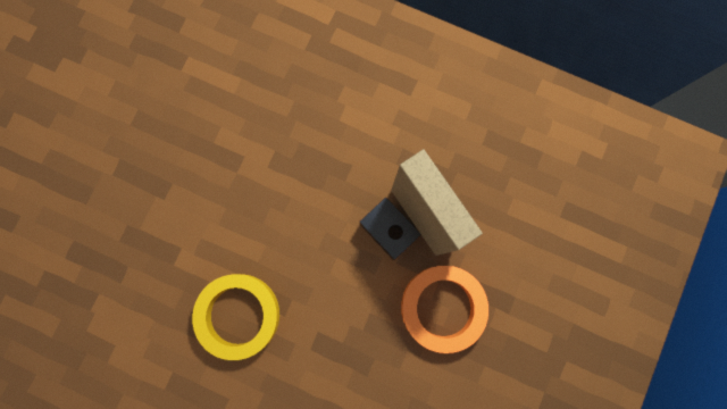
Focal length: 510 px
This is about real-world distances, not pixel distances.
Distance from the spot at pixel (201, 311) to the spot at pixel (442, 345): 0.319 meters
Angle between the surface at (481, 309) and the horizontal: 0 degrees
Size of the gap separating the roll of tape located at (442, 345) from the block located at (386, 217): 0.036 meters
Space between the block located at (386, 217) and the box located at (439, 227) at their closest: 0.005 meters
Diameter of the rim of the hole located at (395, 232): 0.020 meters
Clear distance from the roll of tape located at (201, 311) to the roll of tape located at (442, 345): 0.166 meters
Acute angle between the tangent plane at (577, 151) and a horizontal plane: 0 degrees
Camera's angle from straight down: 8 degrees
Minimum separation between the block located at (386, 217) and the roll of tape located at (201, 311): 0.150 meters
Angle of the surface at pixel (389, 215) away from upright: 90 degrees
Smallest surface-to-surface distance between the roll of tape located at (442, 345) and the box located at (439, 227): 0.015 meters
